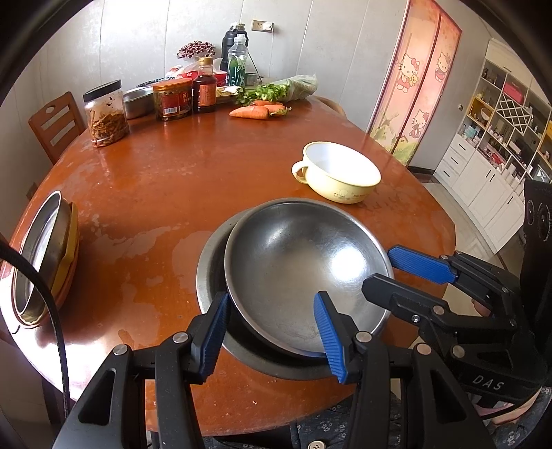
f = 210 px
does the steel bowl at x=304, y=273 sit closer to the lens than the round table at x=179, y=180 does Answer: yes
Does the spot at pixel x=358, y=298 lie beyond 6 cm of the camera? Answer: yes
How much distance lies between the round table at x=179, y=180 and the steel bowl at x=304, y=273, point to point, in centimetres? Tell me briefly. Answer: About 21.6 cm.
